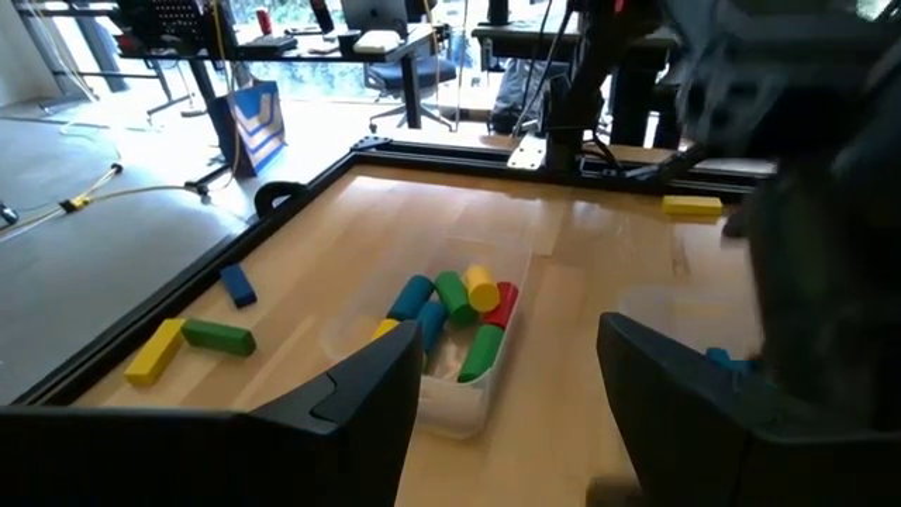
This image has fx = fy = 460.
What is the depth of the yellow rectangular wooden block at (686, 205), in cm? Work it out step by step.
Physical span ≈ 7.9 cm
Opposite edges: (662, 205), (721, 205)
Apparent span = 721 - 662 = 59 px
Depth = focal length × physical span / apparent span = 460 × 7.9 / 59 = 61.6 cm
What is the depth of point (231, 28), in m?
2.09
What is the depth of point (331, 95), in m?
3.56
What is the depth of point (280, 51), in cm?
209.6
